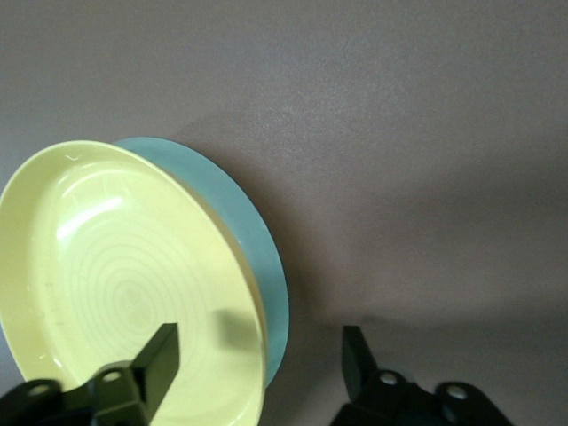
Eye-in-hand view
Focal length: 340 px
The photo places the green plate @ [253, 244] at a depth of 173 millimetres.
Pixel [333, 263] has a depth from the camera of 167 millimetres.
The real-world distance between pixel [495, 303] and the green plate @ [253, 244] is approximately 111 millimetres.
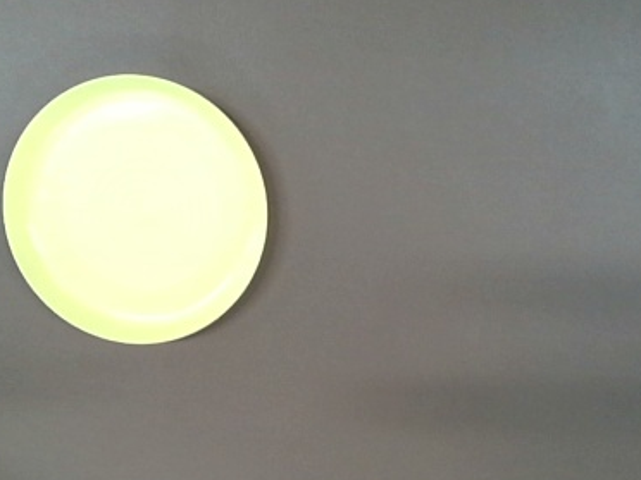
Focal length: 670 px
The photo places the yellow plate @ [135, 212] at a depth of 466 millimetres.
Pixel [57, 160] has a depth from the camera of 459 millimetres.
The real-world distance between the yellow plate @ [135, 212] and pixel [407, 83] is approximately 206 millimetres.
